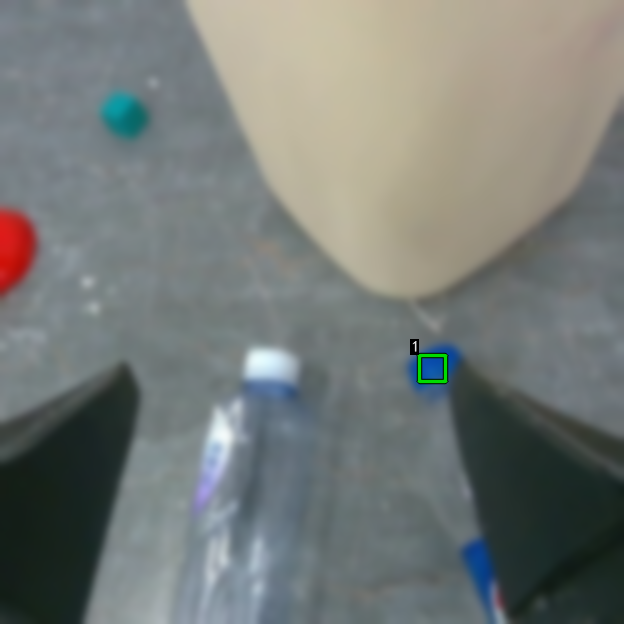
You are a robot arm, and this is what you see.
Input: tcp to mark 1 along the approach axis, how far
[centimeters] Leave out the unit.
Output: 8.3
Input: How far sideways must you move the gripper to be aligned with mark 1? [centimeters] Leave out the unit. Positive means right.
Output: 7.3
